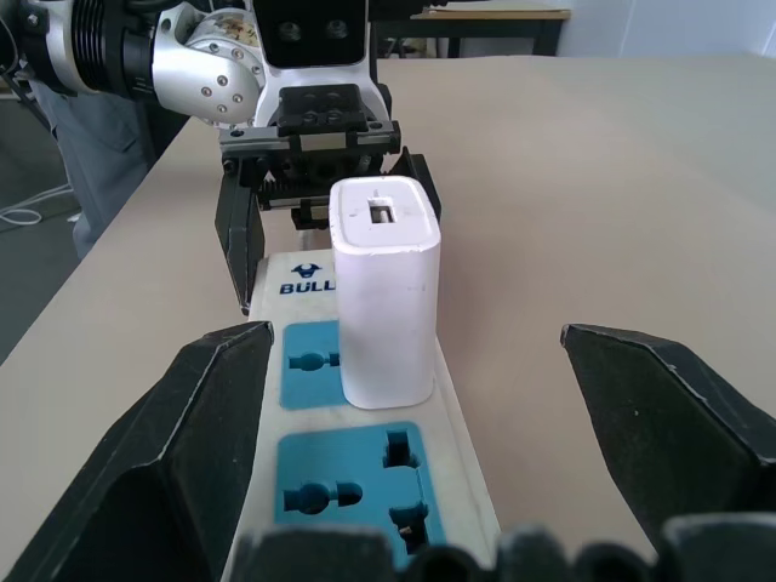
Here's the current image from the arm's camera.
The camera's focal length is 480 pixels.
the white charger located at (386,239) size along longest axis ... 0.06 m
the white charger located at (386,239) aperture needed ... 0.02 m
the white charger located at (386,239) camera range ... 0.10 m
